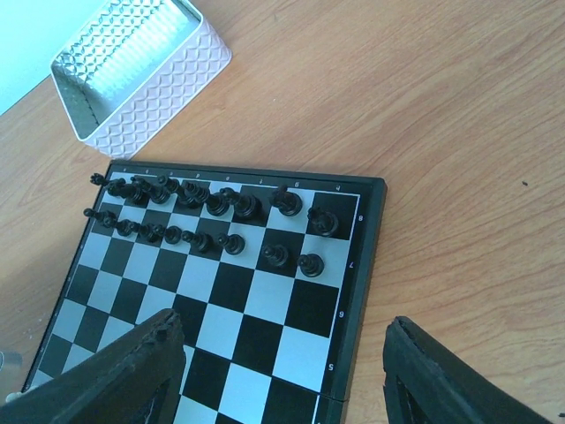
1. If I wanted my jaws lined up with the black chessmen at (232, 243), how far would I slide sideways in mm? Just the number. Use signs: + is right.
-40
2. Find the gripper displacement, left-right and up-down in the camera view, that aligns it with the board at (271, 333). I need it in mm. Just the number. Count right and up as positive.
(-10, -105)
